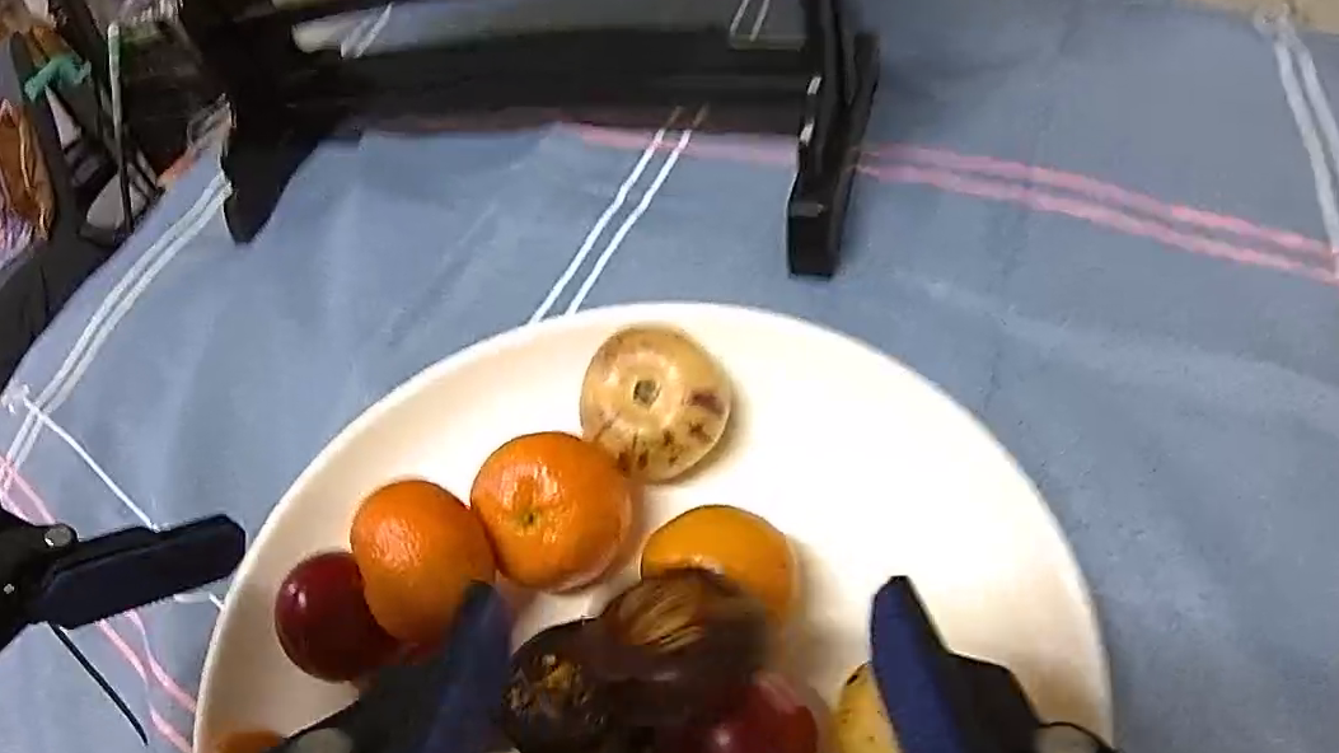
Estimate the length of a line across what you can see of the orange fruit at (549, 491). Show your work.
Actual size ≈ 4.4 cm
Endpoints: (524, 435), (589, 581)
Size in the image = sqrt((589 - 524)^2 + (581 - 435)^2) = 160 px
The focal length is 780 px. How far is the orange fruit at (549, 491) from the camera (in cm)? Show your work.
Depth = focal length * actual size / size in the image = 780 * 4.4 / 160 = 21.5 cm
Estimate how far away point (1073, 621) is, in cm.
16.6
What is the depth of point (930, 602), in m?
0.196
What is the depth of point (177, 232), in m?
0.413
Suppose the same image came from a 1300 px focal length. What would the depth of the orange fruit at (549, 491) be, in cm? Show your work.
Depth = focal length * actual size / size in the image = 1300 * 4.4 / 160 = 35.8 cm
